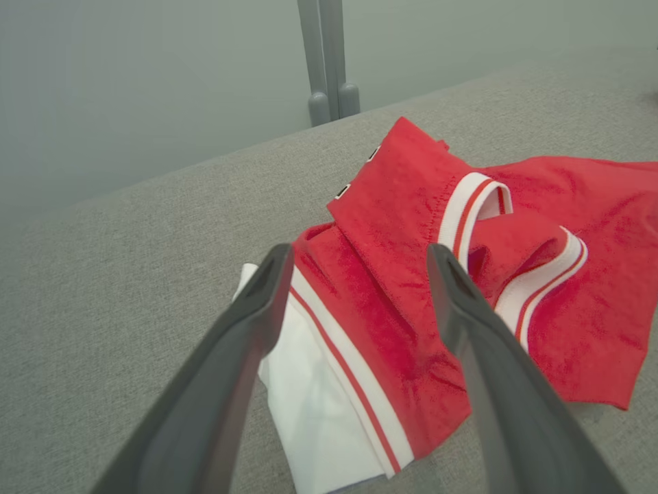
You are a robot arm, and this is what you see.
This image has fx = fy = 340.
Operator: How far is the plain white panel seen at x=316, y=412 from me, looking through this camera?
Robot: 7.2 inches.
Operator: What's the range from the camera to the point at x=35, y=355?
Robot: 9.2 inches.
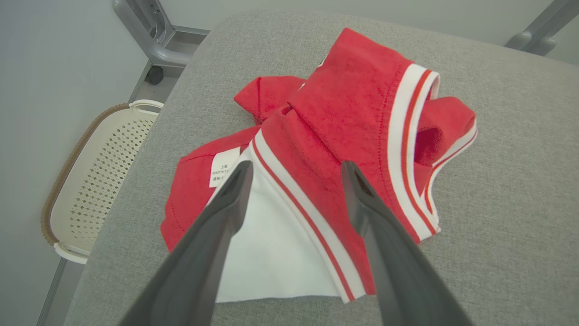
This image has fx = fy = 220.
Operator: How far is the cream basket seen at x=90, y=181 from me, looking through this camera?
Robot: 17.6 inches.
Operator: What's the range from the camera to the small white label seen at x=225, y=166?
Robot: 6.9 inches.
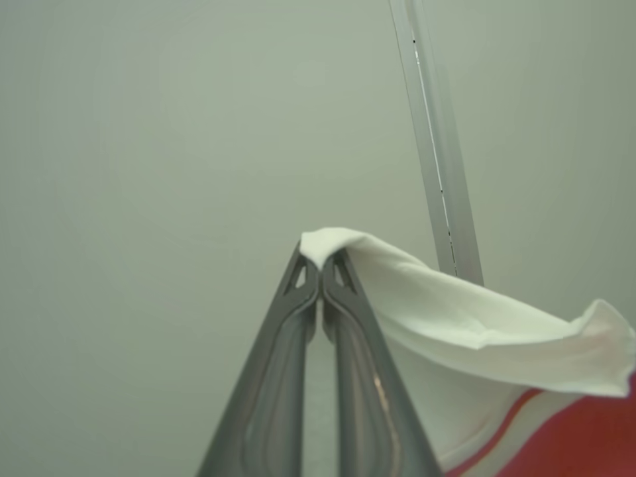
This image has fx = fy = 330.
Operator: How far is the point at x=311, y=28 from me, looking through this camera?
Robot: 18.8 inches.
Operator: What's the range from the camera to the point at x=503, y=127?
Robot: 21.5 inches.
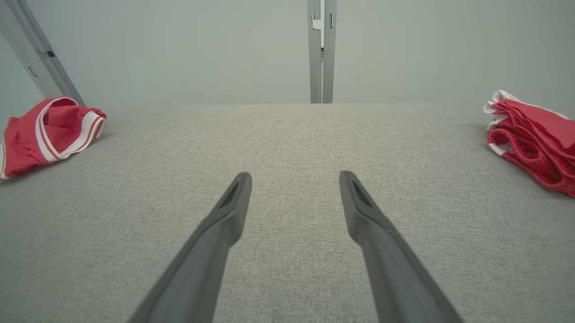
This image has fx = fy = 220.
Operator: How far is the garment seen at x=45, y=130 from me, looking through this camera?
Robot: 13.2 inches.
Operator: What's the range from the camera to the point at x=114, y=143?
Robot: 14.5 inches.
